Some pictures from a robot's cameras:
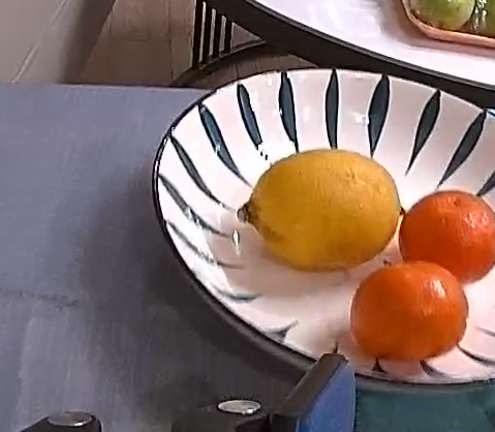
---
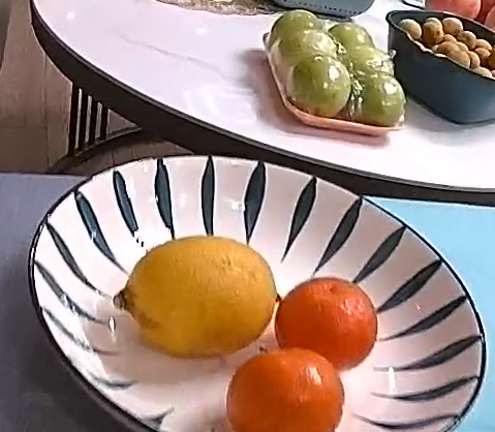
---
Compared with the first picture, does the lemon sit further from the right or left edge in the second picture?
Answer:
Right.
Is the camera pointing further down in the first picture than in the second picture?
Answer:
Yes.
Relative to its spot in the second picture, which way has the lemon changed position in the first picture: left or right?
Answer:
Right.
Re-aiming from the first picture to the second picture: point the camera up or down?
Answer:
Up.
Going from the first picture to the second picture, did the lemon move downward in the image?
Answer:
Yes.
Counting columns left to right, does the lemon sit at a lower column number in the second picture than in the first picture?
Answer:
Yes.
